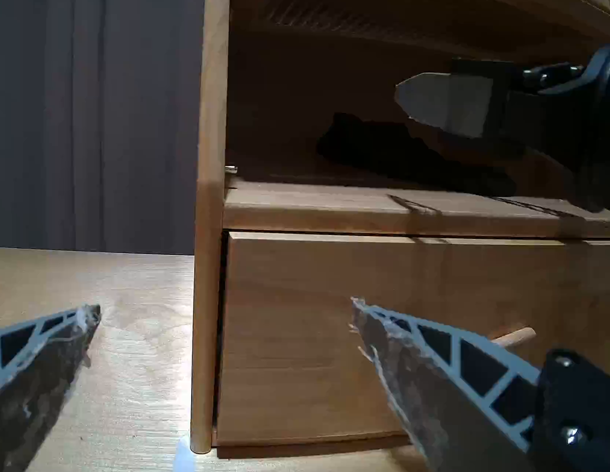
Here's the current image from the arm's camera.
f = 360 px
The z-distance from the camera to the spot at 304,446 is 25 centimeters.
In camera coordinates, the spot at 41,240 has a depth of 87 centimeters.
In terms of distance to the camera, between the spot at 391,260 and the spot at 269,446 the larger belongs to the spot at 269,446.
